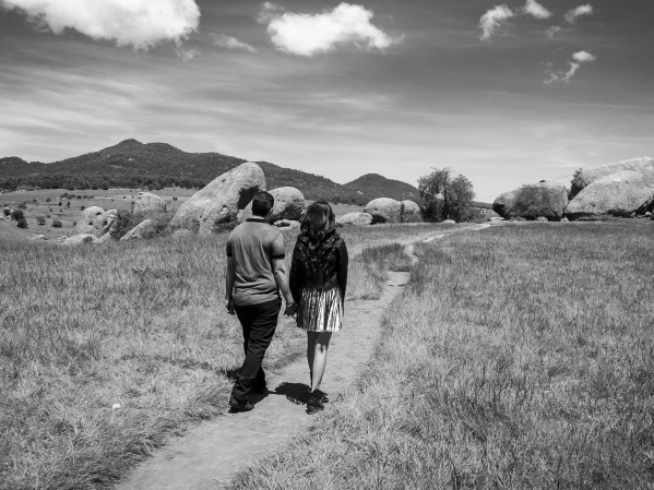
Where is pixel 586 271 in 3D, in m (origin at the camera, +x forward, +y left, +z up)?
(14.85, -9.98, -1.01)

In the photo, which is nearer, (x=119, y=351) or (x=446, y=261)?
(x=119, y=351)

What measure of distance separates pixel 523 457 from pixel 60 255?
16.7 metres

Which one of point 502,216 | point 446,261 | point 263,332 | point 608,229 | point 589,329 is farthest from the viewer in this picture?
point 502,216

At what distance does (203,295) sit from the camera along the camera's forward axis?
34.4ft

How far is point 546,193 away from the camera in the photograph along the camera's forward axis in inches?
2092

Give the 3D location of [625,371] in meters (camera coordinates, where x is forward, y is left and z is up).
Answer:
(5.85, -4.52, -1.92)

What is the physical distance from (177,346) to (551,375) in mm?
6061

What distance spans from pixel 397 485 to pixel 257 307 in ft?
8.89

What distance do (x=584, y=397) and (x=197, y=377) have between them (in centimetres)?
535

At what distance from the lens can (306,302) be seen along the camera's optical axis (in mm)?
5389

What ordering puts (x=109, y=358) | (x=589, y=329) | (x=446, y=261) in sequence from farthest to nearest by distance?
(x=446, y=261)
(x=589, y=329)
(x=109, y=358)

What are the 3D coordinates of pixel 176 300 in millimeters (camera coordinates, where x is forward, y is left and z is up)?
(9955, 3505, -1303)

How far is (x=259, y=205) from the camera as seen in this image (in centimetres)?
534

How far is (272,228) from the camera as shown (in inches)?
214

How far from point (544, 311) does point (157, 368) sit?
8322 millimetres

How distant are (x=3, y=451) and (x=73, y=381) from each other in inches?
65.4

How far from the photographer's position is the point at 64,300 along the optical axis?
9748mm

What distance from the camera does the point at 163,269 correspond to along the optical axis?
13.2 m

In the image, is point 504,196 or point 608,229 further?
point 504,196

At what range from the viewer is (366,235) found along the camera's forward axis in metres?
29.4

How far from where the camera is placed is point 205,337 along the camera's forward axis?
26.1ft

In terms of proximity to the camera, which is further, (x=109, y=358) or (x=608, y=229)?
(x=608, y=229)
